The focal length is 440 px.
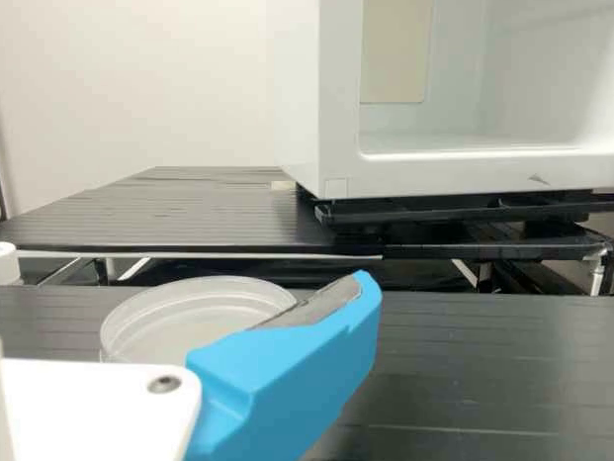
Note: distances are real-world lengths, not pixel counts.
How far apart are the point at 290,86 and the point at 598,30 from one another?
30.9 centimetres

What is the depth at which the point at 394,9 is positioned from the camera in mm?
581

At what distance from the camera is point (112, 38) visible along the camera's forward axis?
81.3cm

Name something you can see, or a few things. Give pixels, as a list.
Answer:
- dish [192, 312]

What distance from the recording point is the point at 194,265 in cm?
41.0

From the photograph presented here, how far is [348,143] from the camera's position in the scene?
35.6 cm

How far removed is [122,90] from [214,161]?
212 mm

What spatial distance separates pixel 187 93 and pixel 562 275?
69.4cm

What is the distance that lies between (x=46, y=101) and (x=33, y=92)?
29 millimetres

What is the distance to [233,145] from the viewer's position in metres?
0.877

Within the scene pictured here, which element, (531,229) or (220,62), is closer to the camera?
(531,229)

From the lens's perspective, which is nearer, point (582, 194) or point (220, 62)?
point (582, 194)

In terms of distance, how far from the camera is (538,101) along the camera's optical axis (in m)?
0.528

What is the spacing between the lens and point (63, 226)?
470 millimetres

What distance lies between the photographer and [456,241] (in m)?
0.389

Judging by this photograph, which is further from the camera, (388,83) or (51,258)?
(388,83)

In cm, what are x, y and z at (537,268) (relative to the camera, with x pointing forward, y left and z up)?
(51.1, -26.2, -4.3)

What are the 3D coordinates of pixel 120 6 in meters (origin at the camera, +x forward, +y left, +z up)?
(0.794, 0.333, 0.399)
